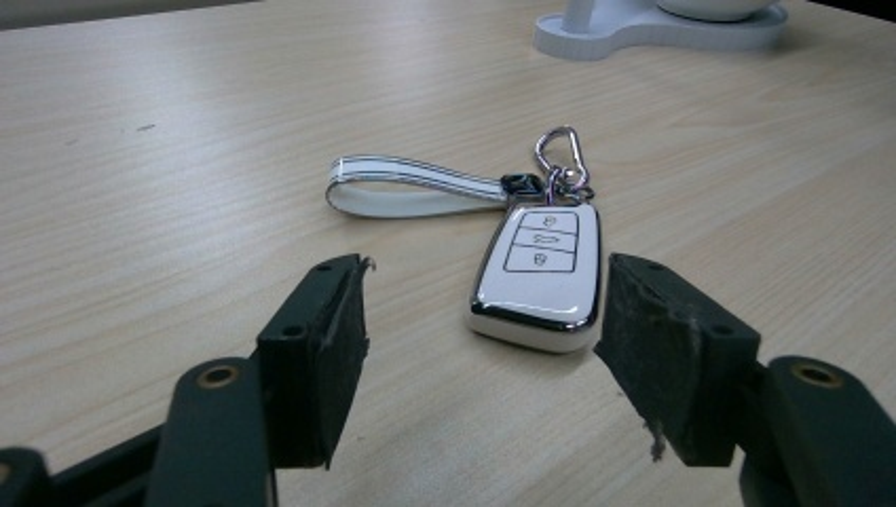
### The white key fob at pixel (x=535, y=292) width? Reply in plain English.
From the image, the width of the white key fob at pixel (x=535, y=292) is estimated at 3.7 centimetres.

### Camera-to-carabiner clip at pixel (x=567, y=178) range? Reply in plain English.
The carabiner clip at pixel (x=567, y=178) lies at roughly 20.4 centimetres from the camera.

